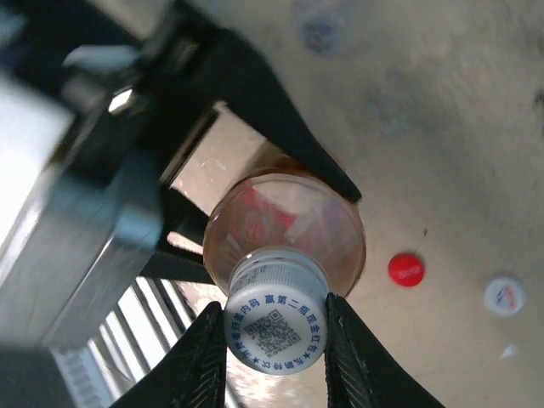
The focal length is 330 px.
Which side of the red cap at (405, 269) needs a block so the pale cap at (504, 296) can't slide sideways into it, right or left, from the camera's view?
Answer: Right
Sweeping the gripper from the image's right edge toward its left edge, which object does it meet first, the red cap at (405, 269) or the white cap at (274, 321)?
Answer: The red cap
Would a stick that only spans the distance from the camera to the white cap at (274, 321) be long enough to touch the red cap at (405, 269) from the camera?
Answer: No
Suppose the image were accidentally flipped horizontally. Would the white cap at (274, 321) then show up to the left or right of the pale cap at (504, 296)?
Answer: Right
